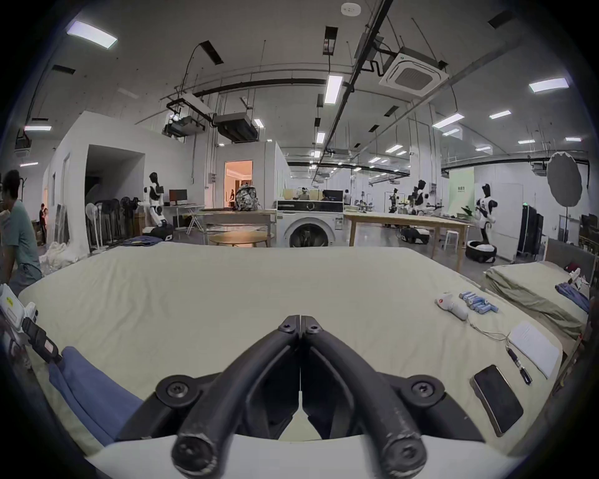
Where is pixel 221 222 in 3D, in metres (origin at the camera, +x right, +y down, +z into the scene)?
(-0.787, -0.172, 1.671)

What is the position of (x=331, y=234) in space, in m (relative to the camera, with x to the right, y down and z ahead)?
(0.285, -0.050, 1.560)

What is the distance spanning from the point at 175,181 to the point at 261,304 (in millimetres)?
6274

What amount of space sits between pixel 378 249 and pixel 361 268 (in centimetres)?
38.4

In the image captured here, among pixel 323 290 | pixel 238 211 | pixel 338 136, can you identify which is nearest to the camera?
pixel 323 290

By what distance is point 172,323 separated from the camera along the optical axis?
0.33m

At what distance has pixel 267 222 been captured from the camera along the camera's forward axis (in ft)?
5.61

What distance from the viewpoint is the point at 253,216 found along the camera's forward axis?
164.8cm

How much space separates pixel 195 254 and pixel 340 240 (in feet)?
3.86

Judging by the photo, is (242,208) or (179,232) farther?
(179,232)

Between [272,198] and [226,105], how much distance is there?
4.72m

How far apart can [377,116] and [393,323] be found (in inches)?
372.04

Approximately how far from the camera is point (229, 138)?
531.8cm

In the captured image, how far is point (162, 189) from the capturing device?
3053 millimetres

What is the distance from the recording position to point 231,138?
5309mm

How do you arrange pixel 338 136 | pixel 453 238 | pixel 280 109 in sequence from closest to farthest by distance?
pixel 453 238 < pixel 280 109 < pixel 338 136

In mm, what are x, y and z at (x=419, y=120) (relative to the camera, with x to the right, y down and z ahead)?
(4622, -4579, 4753)

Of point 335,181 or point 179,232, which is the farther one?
point 335,181

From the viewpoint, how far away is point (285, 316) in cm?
41.6

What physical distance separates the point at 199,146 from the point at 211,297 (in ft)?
22.05

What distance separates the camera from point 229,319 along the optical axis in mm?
387

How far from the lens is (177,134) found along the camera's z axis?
4525mm

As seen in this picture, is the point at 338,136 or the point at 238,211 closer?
the point at 238,211
